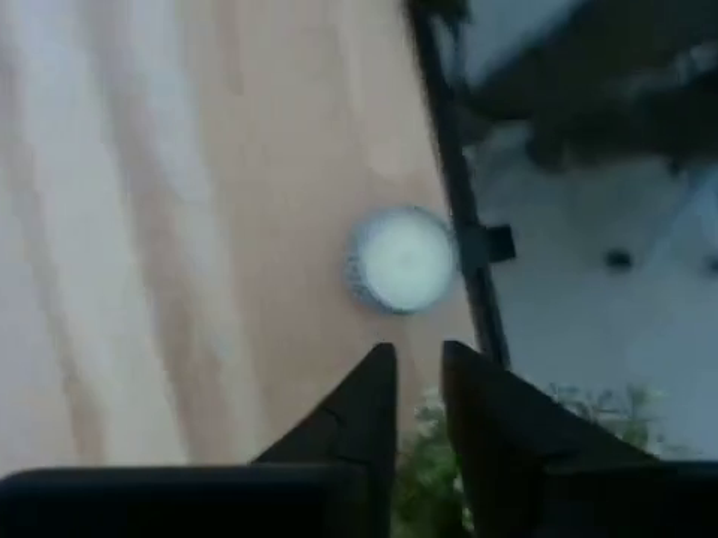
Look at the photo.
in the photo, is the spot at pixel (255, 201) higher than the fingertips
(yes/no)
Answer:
Yes.
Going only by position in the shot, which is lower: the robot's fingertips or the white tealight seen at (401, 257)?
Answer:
The robot's fingertips.
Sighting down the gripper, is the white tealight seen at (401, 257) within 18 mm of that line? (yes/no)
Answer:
No.
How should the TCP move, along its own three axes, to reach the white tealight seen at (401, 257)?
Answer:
Right 8 mm, down 33 mm, forward 175 mm.
